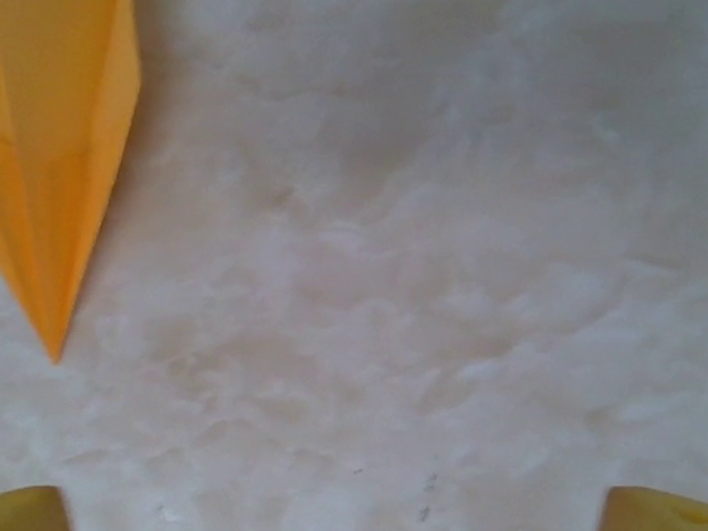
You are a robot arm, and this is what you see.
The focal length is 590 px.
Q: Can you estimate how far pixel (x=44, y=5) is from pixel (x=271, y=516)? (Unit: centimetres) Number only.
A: 24.7
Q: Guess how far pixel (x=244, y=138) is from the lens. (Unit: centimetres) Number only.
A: 27.9
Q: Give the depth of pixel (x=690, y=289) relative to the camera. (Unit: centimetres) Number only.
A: 25.1
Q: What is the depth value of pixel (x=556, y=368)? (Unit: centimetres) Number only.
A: 25.2
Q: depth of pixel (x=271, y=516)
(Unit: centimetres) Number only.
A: 25.4
